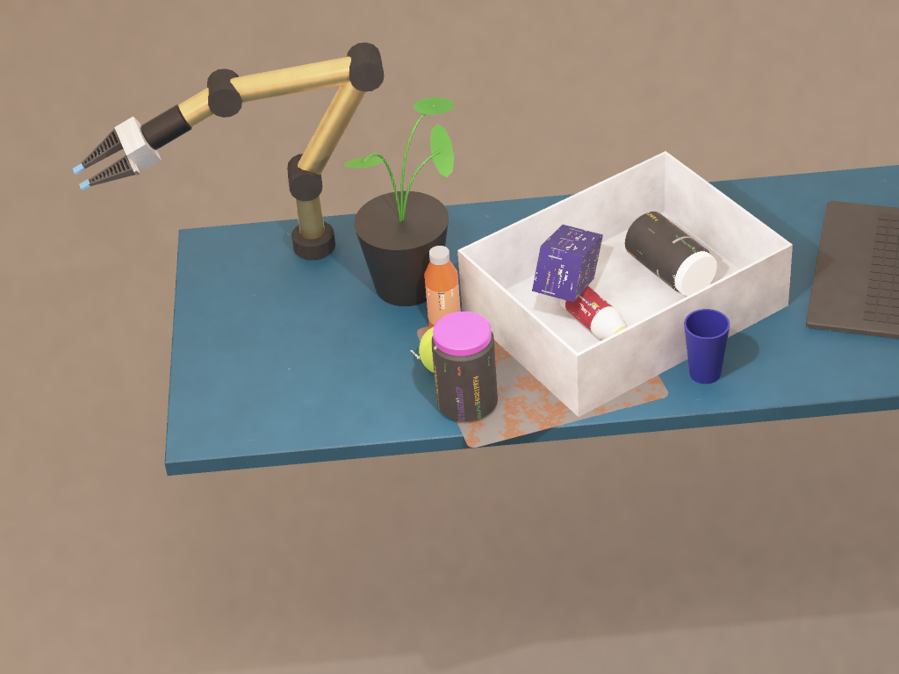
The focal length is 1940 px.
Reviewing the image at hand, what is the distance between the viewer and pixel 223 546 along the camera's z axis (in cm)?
362.0

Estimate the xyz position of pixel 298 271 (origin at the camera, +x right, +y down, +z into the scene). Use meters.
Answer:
(-0.242, -0.105, 3.102)

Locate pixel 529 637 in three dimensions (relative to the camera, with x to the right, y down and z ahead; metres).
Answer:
(0.141, 0.529, 3.413)

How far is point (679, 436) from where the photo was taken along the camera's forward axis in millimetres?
3761

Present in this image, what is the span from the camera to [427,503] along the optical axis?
144.50 inches

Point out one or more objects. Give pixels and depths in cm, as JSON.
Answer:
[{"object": "bottle", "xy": [441, 285], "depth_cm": 290.3}]

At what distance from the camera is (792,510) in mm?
3600

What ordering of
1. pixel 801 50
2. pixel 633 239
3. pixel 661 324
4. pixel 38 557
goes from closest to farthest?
pixel 661 324 → pixel 633 239 → pixel 38 557 → pixel 801 50

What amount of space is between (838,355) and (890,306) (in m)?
0.129

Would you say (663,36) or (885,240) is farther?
(663,36)

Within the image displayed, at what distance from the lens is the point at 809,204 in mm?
3149

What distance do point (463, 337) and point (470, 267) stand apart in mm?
201

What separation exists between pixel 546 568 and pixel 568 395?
793 millimetres

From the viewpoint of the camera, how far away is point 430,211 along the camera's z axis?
2985mm

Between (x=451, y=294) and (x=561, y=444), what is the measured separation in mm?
913

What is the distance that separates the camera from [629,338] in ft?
9.130

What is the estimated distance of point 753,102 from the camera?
15.001ft

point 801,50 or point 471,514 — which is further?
point 801,50
